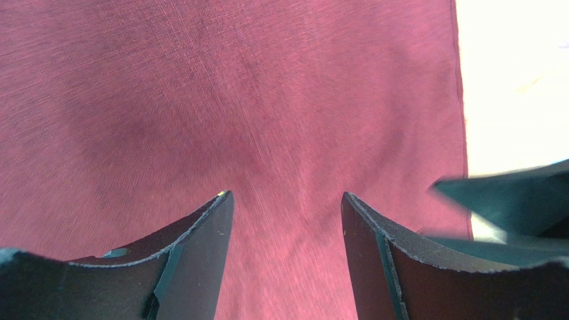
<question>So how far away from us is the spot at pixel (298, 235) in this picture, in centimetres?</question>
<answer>That's 22.0 centimetres.</answer>
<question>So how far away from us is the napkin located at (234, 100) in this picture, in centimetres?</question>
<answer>That's 16.9 centimetres.</answer>
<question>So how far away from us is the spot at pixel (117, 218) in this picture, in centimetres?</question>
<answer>That's 14.7 centimetres.</answer>
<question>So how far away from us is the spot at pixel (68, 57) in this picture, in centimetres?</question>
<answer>That's 12.3 centimetres.</answer>
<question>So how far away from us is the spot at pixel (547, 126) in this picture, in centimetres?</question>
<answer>That's 50.8 centimetres.</answer>
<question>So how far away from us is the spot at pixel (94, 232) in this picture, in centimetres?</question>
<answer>That's 14.3 centimetres.</answer>
